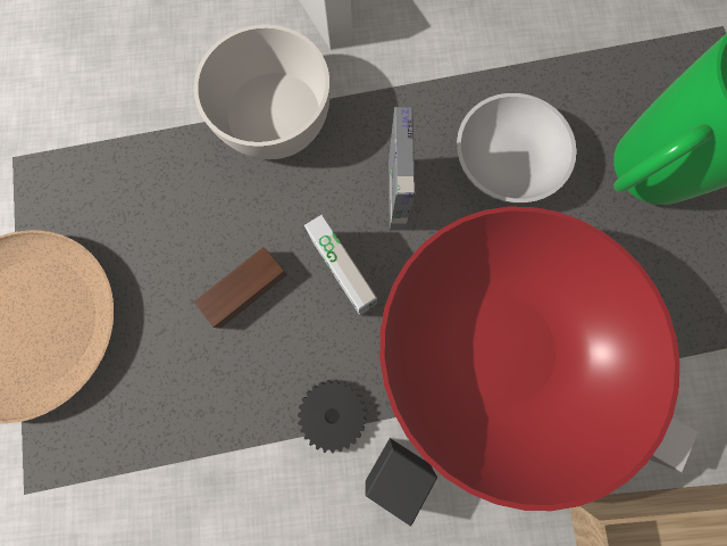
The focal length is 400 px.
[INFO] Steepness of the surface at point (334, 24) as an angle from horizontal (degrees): 90
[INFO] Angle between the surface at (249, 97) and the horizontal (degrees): 0
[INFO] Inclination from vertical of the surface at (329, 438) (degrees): 90
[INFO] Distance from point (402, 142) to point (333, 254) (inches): 3
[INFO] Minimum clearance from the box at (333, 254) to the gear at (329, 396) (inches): 2
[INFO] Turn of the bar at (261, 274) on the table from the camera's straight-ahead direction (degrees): 53
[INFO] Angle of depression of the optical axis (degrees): 79
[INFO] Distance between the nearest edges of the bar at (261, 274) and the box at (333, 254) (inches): 1
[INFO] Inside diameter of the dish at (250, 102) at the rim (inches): 4
